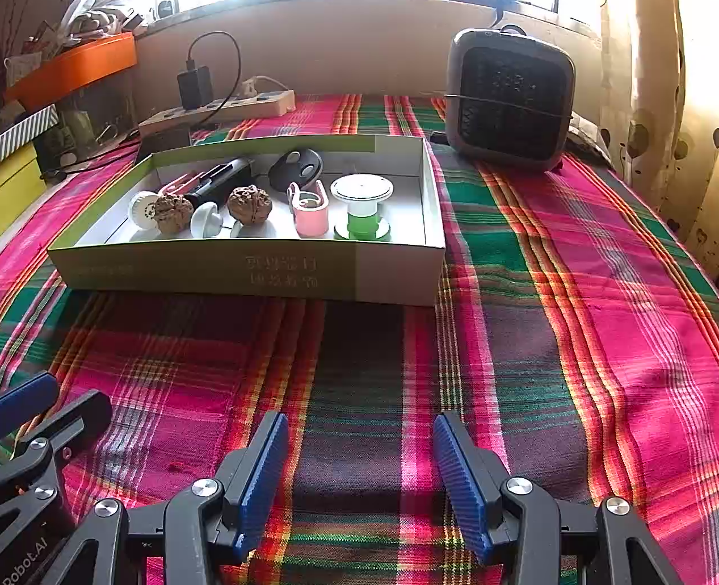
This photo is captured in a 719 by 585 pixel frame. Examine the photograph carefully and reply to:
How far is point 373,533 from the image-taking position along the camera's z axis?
0.090 m

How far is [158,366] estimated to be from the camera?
137 millimetres

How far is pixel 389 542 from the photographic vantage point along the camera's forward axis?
0.286 feet

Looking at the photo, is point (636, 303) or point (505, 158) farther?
point (505, 158)

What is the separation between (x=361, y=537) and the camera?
88 millimetres

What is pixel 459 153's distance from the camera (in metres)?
0.306

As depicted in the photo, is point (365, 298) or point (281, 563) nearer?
point (281, 563)

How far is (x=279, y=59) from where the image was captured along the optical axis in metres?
0.499

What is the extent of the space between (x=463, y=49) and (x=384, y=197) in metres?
0.187

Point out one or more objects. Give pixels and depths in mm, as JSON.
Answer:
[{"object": "shallow cardboard box", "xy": [247, 275], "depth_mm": 154}, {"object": "plaid tablecloth", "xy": [361, 383], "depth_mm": 132}, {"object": "grey heater", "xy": [511, 99], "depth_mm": 247}]

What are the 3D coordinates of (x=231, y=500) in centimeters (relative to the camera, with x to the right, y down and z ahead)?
(-3.0, 4.7, 6.5)

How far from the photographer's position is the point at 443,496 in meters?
0.097

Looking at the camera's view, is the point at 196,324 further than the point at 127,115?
No

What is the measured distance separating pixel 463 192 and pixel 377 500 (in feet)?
0.718

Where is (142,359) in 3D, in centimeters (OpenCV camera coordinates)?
(-10.2, 2.9, 13.9)

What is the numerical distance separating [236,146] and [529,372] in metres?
0.255

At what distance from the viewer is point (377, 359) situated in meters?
0.140

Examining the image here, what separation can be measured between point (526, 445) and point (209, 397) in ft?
0.407
